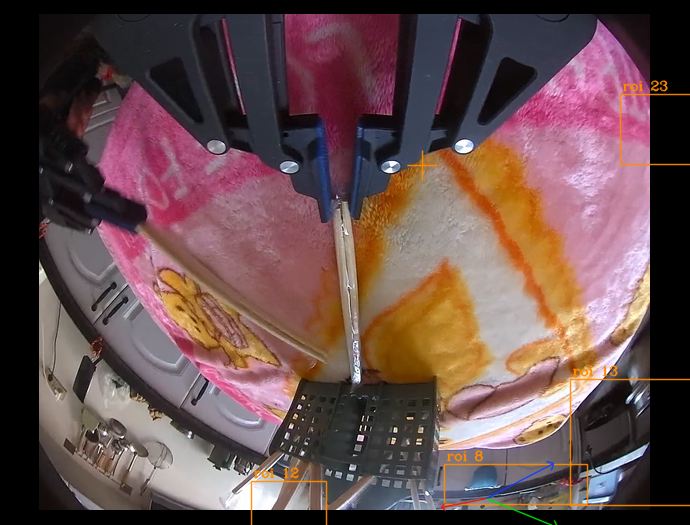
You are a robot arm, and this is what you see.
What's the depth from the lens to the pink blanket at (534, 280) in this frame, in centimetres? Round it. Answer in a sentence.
Along the camera's viewing axis, the pink blanket at (534, 280) is 12 centimetres out.
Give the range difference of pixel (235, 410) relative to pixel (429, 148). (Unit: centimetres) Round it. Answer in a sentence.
The additional distance from the camera to pixel (235, 410), beyond pixel (429, 148), is 60 centimetres.
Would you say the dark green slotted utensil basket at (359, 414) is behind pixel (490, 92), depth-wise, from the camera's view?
yes
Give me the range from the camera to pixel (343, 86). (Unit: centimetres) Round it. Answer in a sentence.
The estimated depth of pixel (343, 86) from the camera is 9 centimetres.
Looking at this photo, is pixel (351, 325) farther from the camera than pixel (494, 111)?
yes
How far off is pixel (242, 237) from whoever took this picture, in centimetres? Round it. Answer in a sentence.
Along the camera's viewing axis, pixel (242, 237) is 16 centimetres out.
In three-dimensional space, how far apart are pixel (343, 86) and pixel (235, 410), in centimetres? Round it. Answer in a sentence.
Taking depth into account, pixel (343, 86) and pixel (235, 410) are 94 centimetres apart.
